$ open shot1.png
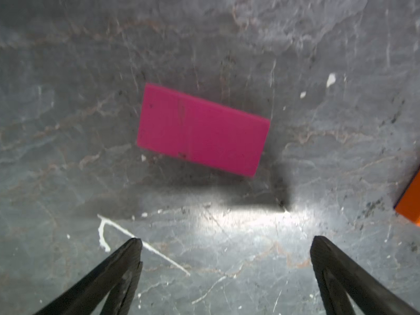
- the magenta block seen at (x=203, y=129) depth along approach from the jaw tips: 2cm
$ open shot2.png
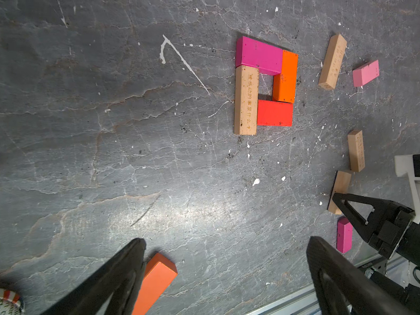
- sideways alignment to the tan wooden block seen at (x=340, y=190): right by 21cm
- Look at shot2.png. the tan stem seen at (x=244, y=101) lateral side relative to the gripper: right
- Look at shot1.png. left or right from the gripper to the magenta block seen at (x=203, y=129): left
